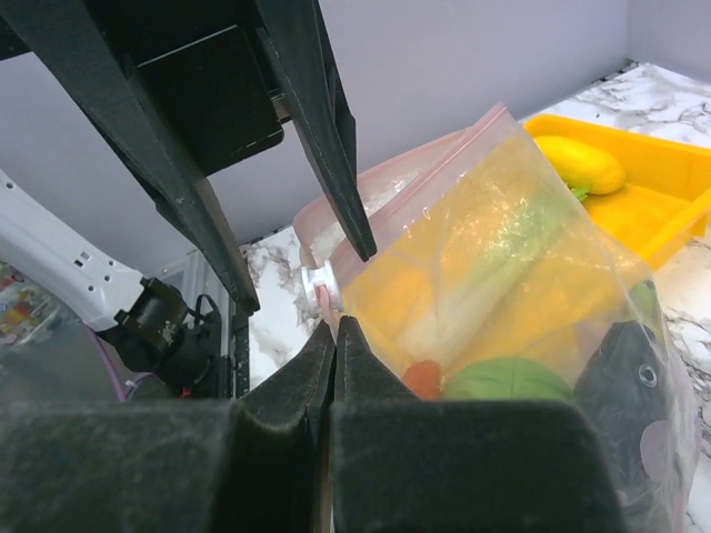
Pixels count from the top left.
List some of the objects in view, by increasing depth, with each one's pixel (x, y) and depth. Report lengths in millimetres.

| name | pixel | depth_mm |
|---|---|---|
| yellow plastic tray | [664, 202] | 471 |
| yellow toy vegetable | [586, 169] | 491 |

